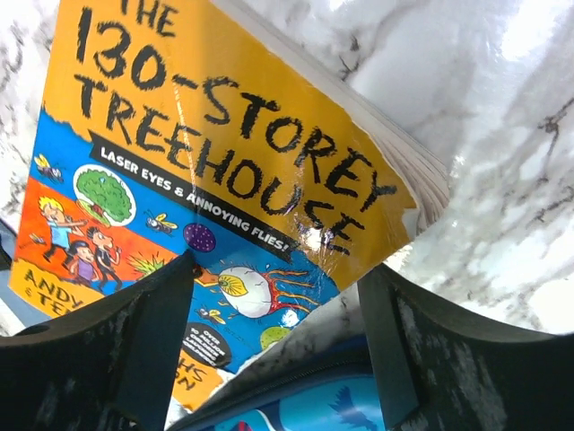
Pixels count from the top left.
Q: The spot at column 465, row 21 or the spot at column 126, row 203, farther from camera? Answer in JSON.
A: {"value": "spot at column 126, row 203"}
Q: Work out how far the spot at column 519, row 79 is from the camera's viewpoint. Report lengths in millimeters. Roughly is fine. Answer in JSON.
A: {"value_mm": 106}
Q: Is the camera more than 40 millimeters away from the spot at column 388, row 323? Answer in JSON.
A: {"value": true}
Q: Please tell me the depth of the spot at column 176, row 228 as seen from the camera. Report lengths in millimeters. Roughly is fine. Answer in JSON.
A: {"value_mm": 142}
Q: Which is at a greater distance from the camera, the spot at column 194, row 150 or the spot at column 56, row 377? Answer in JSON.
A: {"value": "spot at column 194, row 150"}
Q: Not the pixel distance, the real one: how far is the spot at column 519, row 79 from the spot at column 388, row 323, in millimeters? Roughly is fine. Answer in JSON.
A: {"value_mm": 84}
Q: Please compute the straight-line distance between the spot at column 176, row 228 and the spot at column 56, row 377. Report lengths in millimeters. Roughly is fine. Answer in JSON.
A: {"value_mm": 83}
